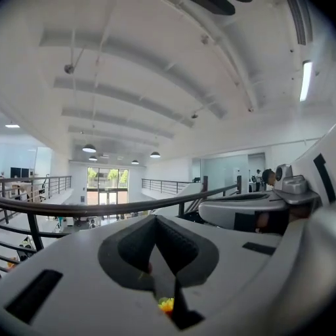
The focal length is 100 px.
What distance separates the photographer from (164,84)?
7.639ft

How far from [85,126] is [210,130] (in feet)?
19.14

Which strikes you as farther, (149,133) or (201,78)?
(149,133)

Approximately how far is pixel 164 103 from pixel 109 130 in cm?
298.2

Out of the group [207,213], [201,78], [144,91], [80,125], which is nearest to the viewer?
[207,213]

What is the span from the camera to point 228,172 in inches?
182.93

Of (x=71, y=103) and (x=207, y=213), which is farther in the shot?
(x=71, y=103)

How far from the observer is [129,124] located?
4119mm

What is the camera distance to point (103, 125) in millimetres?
3671

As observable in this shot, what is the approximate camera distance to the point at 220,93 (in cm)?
252.0

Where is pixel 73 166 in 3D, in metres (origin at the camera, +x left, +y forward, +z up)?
(5.734, 4.524, 0.080)

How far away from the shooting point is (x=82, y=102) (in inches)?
90.32

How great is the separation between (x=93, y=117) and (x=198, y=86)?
399.1 cm

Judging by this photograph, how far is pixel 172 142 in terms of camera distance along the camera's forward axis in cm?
558.4

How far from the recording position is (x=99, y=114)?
10.580ft

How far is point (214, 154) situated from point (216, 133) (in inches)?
34.86

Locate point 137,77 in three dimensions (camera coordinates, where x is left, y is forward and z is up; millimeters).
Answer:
(730, 1992, 2427)

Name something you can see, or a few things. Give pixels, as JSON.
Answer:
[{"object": "balcony railing", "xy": [42, 206]}]
